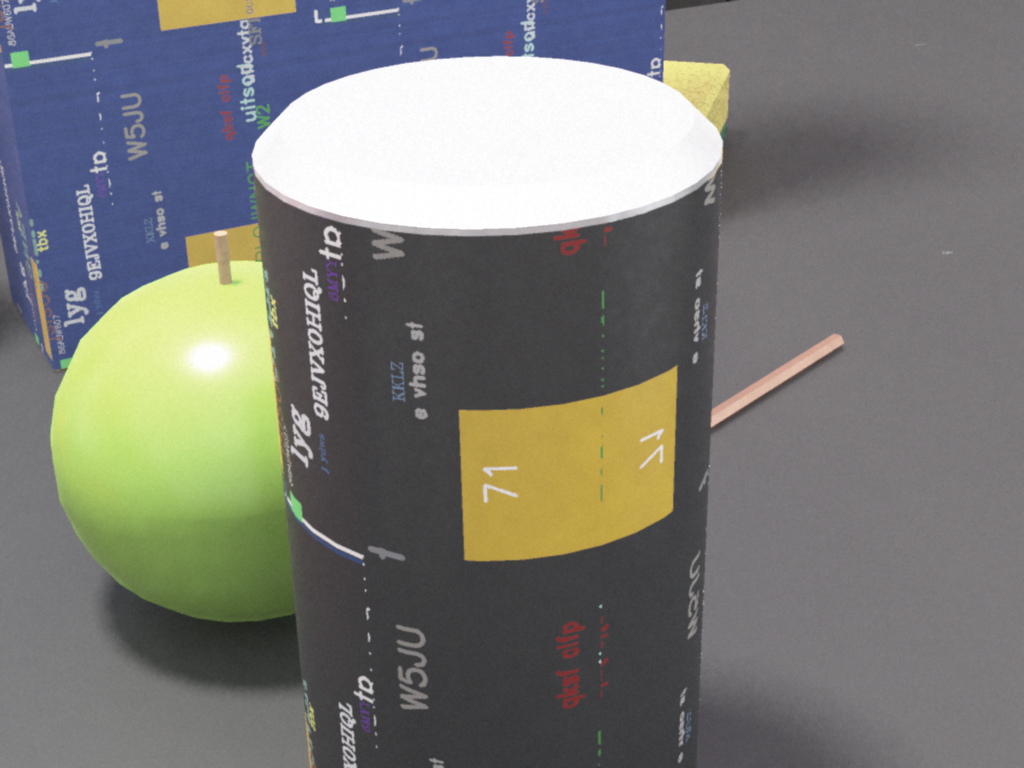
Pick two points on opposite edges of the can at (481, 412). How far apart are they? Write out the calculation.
Real size ≈ 6.3 cm
Endpoints: (276, 412), (711, 412)
Apparent size = 711 - 276 = 435 px
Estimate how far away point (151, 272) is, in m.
0.432
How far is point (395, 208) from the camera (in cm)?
20.2
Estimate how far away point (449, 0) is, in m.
0.440
